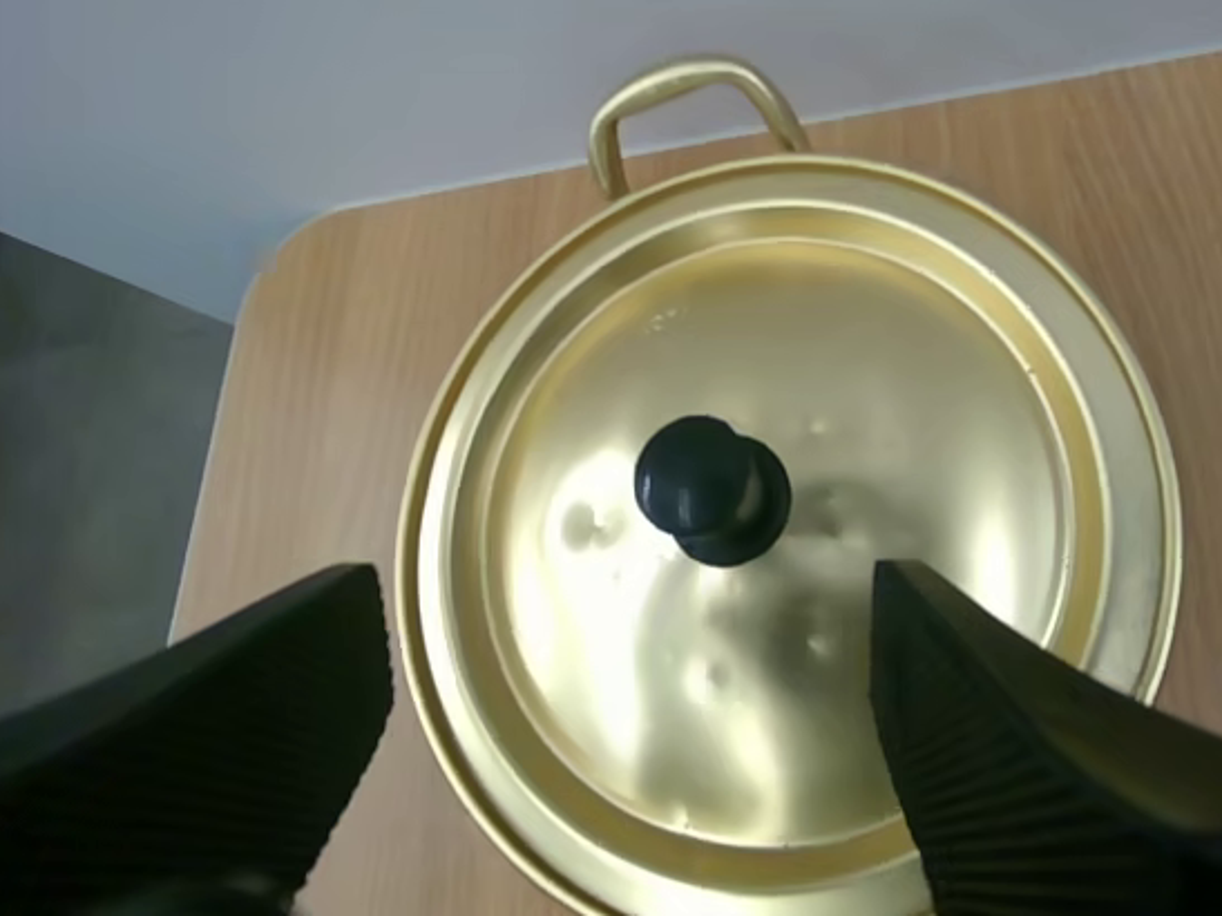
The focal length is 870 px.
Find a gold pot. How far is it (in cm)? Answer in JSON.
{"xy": [1142, 517], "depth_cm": 16.1}
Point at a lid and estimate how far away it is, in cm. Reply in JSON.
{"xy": [908, 492], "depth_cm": 17.7}
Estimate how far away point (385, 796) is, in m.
0.275
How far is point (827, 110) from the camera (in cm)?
29.4
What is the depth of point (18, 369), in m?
1.618
